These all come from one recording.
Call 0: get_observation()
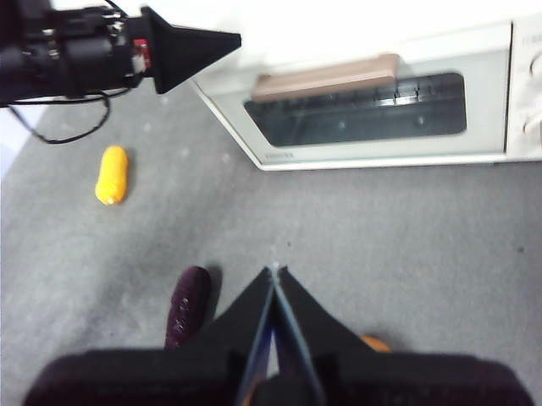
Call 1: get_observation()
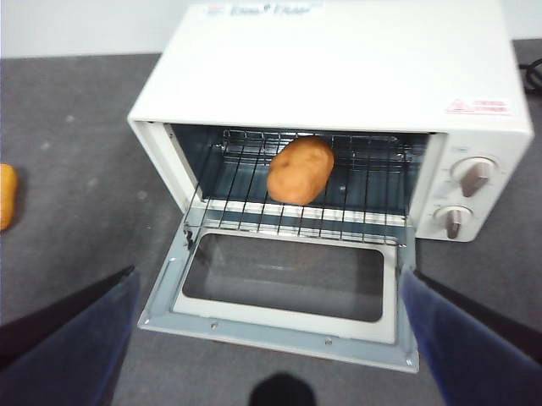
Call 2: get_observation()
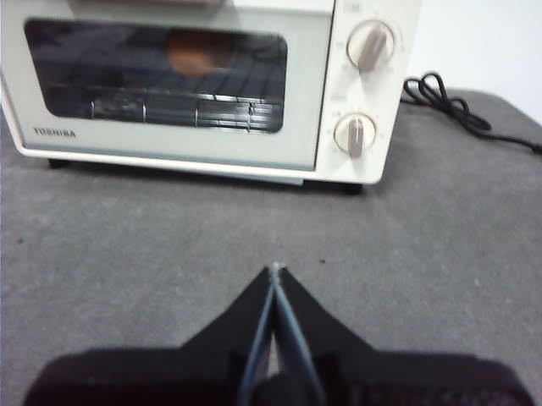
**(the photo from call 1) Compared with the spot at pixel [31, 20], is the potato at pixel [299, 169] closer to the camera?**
yes

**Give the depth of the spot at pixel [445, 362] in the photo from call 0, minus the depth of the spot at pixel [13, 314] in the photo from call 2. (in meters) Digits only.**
-0.198

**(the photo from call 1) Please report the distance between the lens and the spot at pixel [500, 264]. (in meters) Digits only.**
0.459

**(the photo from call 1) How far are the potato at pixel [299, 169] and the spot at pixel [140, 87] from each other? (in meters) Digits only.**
0.473

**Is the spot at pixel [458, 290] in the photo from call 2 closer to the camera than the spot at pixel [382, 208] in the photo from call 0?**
yes

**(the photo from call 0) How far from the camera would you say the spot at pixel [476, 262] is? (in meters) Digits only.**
0.387

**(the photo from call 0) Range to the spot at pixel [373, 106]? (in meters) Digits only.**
0.382

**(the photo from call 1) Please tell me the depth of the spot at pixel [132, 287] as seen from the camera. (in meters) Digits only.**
0.116

